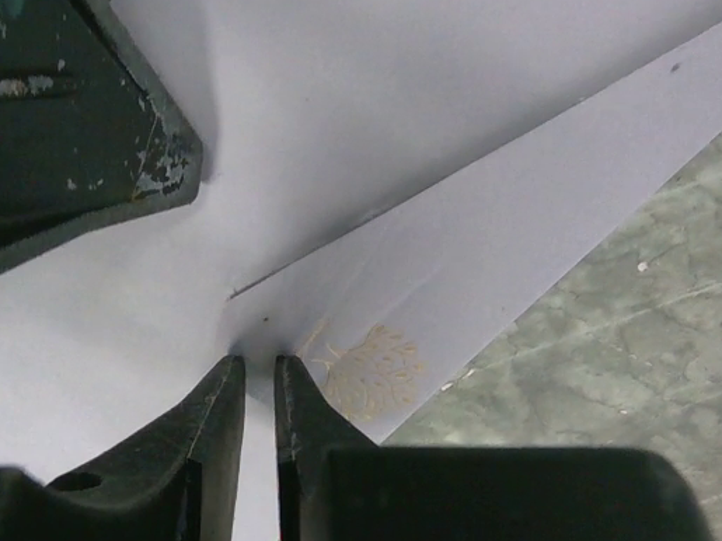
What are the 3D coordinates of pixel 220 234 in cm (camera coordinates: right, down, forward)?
(-3.1, -0.8, 13.1)

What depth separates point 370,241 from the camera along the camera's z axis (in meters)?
0.14

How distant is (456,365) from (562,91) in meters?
0.07

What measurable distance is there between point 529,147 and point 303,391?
67 millimetres

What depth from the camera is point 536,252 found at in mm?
142

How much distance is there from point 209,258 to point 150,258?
0.01 meters

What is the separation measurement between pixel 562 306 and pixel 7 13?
0.13 m

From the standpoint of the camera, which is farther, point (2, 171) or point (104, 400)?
point (104, 400)

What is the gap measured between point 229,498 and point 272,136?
73 millimetres

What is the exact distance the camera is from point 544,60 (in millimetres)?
122

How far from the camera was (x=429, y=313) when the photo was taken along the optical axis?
0.15 meters

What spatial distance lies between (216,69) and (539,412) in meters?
0.12

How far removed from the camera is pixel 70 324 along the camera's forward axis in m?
0.14

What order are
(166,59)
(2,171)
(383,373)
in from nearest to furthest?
(2,171)
(166,59)
(383,373)

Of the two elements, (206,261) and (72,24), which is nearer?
(72,24)

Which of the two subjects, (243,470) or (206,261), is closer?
(206,261)

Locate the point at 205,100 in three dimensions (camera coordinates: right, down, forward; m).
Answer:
(-0.031, -0.033, 0.117)

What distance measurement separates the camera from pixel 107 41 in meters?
0.09

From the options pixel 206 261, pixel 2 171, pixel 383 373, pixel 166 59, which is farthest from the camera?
pixel 383 373

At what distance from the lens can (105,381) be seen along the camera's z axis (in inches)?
5.82

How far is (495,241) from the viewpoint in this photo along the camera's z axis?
139mm

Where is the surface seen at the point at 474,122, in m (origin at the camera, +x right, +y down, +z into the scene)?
(0.022, -0.029, 0.126)

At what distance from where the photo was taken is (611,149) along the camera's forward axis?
13.2 cm
